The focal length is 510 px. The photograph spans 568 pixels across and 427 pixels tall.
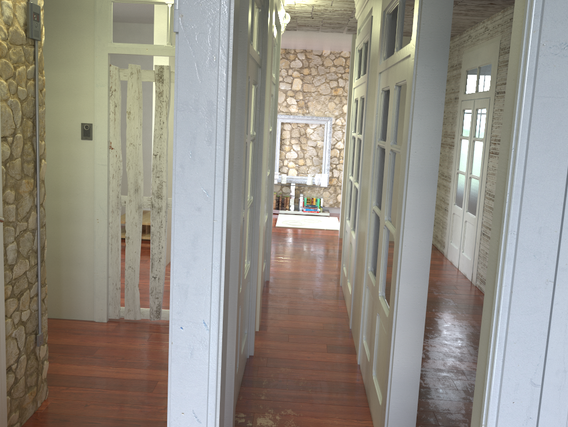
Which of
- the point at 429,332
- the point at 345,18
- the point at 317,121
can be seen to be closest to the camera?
the point at 429,332

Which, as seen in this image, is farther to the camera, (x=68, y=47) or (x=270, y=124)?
(x=270, y=124)

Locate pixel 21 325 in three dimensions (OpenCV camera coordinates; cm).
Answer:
(-142, 60, 281)

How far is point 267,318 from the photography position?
4587 millimetres

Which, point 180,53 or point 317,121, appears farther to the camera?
point 317,121

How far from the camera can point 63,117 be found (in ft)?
13.2

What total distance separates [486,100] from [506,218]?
489 cm

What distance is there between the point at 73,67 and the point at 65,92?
207 millimetres

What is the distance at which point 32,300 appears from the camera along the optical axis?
291 centimetres

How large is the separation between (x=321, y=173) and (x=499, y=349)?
8.43m

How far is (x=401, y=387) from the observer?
2582 mm

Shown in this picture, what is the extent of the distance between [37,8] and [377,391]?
9.20ft

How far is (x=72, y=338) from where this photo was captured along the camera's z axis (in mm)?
3994

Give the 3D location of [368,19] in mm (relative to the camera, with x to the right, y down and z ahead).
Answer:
(747, -1720, 4475)

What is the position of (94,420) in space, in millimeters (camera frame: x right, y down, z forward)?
(-1075, 1171, 2988)

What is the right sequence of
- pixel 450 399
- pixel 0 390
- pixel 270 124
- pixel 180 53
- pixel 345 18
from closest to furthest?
pixel 180 53 → pixel 0 390 → pixel 450 399 → pixel 270 124 → pixel 345 18

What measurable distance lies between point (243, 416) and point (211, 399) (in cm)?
191

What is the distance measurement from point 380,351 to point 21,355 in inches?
78.3

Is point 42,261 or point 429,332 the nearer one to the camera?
point 42,261

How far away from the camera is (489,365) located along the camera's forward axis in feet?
4.29

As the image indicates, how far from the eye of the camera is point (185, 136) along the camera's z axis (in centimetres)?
120

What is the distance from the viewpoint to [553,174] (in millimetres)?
1183

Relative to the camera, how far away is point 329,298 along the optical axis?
203 inches
